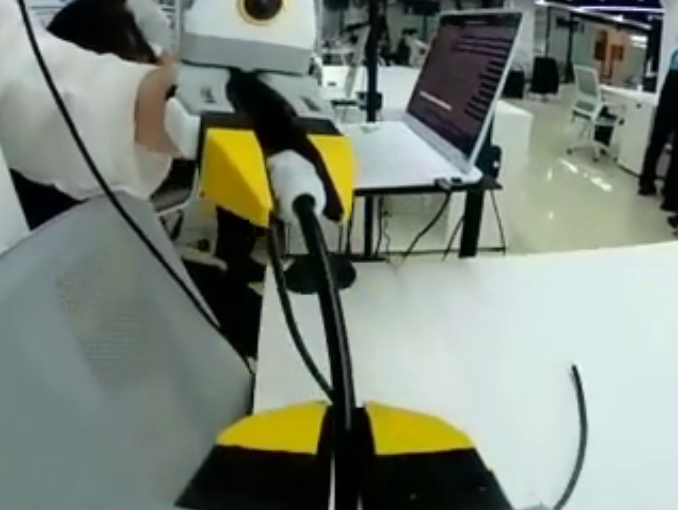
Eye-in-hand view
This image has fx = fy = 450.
The depth of the gland at pixel x=293, y=186 is 15.9 centimetres.
Between the surface at x=662, y=464 and the surface at x=602, y=135, the one lying at greater depth is the surface at x=602, y=135.
From where the picture was taken, the surface at x=467, y=33 is about 65.0 centimetres away.
